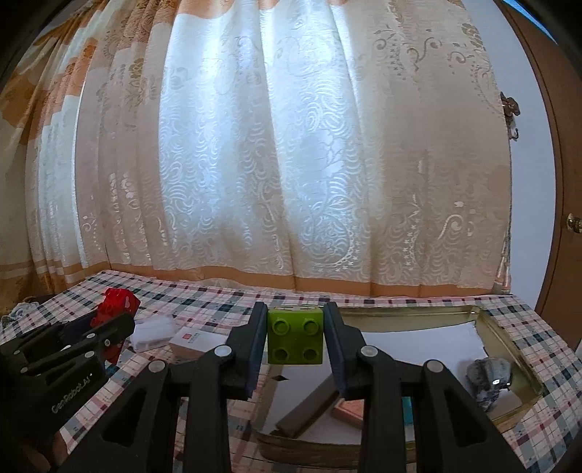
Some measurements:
deeper object, the surface at (405, 97) vs the surface at (347, 338):
The surface at (405, 97).
the surface at (388, 120) z-depth:
31.3 centimetres.
the surface at (180, 93) depth (from camera):
34.8 centimetres.
the surface at (171, 123) depth:
36.1 centimetres.
